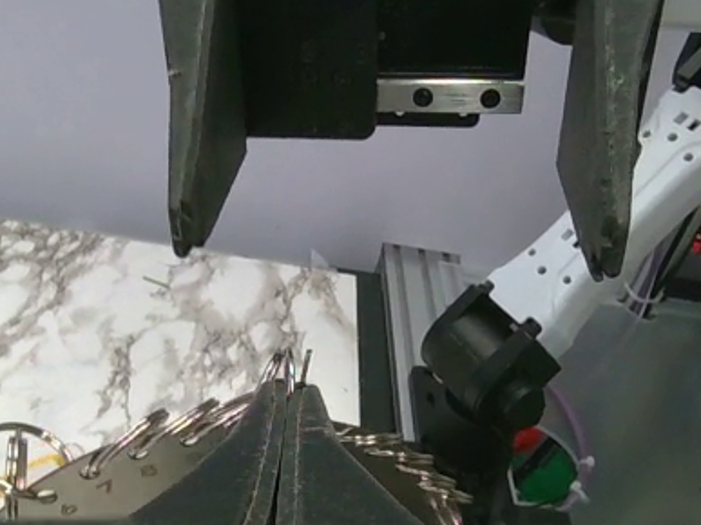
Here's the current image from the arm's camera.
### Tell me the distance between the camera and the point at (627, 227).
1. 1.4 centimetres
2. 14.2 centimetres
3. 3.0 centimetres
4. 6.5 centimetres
2

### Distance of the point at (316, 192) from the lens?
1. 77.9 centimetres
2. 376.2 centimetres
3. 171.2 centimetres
1

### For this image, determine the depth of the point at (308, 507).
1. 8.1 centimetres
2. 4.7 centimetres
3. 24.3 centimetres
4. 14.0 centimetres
1

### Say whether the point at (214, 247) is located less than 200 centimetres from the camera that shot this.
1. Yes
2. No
1

